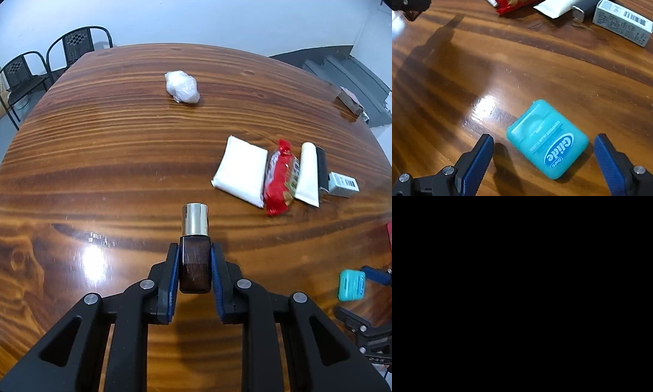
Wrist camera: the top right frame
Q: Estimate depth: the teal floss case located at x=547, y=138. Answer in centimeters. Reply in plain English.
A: Looking through the camera, the teal floss case located at x=547, y=138 is about 10.8 cm away.
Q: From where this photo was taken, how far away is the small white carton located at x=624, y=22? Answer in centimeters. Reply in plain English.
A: The small white carton located at x=624, y=22 appears at a camera distance of 14.8 cm.
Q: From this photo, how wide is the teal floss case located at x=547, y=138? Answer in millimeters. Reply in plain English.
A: The real-world width of the teal floss case located at x=547, y=138 is close to 49 mm.
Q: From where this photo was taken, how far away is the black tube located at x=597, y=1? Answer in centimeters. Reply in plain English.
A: From the viewpoint of this photo, the black tube located at x=597, y=1 is 16.6 cm away.
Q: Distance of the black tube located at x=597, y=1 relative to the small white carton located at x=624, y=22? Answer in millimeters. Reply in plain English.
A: The small white carton located at x=624, y=22 and the black tube located at x=597, y=1 are 44 mm apart.
